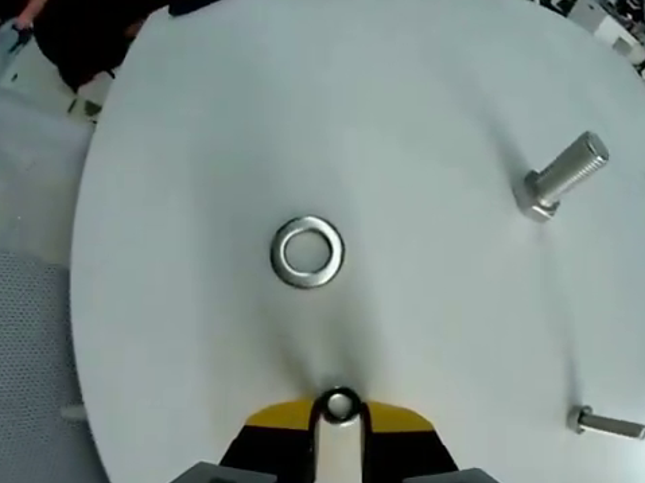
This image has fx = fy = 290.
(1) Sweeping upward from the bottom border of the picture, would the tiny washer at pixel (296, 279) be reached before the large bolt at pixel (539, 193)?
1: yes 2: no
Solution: 1
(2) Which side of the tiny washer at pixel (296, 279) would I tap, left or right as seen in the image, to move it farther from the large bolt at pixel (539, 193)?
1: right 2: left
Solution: 1
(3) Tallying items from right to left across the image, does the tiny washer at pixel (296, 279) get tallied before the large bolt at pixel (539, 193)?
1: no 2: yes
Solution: 1
